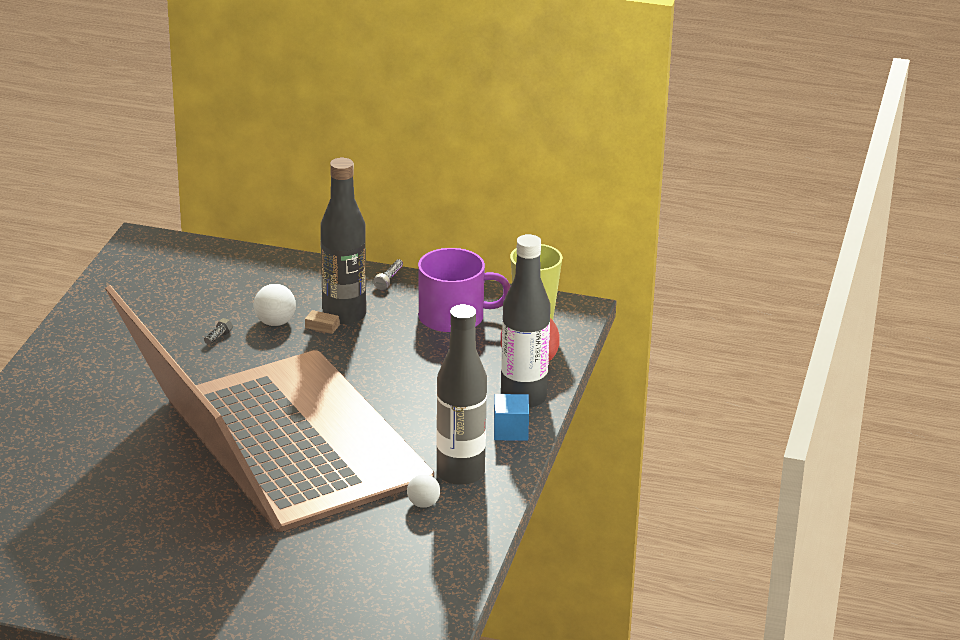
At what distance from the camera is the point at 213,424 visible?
101.51 inches

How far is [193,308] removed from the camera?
3081mm

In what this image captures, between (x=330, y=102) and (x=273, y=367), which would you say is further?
(x=330, y=102)

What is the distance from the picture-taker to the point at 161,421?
2.85m

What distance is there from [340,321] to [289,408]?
0.23m

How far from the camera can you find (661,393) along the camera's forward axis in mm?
4442

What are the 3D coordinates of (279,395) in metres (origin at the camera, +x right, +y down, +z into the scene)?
(-0.256, 0.097, 2.884)

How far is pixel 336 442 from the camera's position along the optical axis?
9.191 feet

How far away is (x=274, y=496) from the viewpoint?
2.70 metres

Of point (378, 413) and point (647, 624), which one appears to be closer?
point (378, 413)

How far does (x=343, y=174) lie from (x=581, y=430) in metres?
0.77

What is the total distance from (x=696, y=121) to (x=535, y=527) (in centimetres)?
199.0

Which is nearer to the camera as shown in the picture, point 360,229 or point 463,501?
point 463,501

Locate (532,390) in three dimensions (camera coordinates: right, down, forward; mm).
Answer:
(67, 90, 2881)

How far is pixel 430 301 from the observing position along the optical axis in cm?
302.7

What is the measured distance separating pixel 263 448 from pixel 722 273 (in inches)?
86.82

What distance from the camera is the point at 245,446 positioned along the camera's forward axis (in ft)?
9.15

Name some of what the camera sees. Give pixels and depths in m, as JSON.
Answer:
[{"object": "bolt", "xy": [219, 330], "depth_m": 3.010}, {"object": "laptop", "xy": [287, 432], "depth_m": 2.816}]
